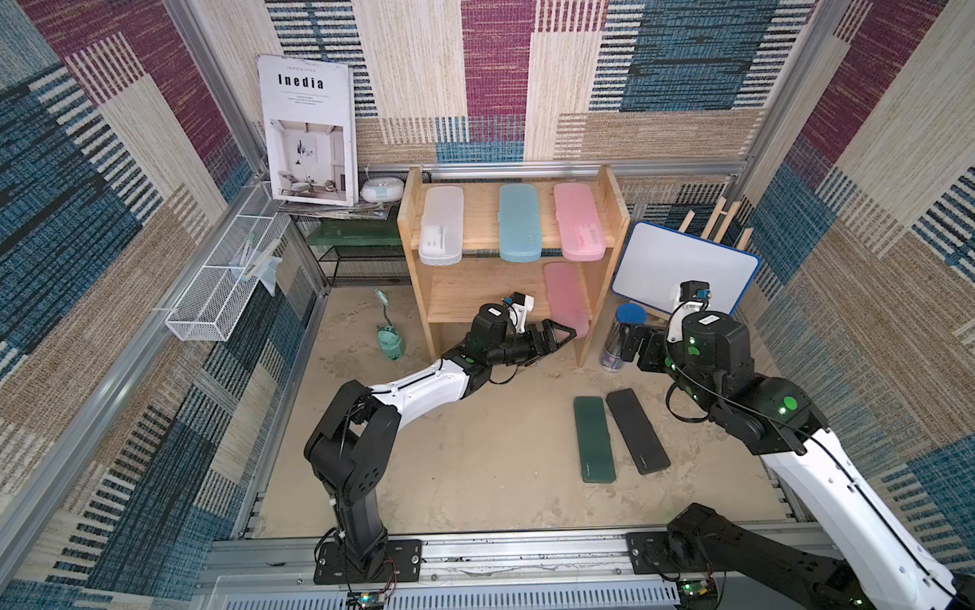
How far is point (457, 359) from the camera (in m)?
0.68
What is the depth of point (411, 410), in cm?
53.3
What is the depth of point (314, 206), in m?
0.85
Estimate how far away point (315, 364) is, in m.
1.04
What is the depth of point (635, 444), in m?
0.88
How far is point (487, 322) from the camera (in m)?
0.67
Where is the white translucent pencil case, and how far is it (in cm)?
(441, 237), 67.6 cm
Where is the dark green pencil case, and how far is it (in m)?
(596, 463), 0.847 m
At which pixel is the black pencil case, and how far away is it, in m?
(627, 413), 0.941 m
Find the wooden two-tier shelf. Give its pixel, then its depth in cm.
(465, 244), 69.7 cm
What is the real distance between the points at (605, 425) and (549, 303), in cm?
32.0
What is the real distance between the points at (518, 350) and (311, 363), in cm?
62.0
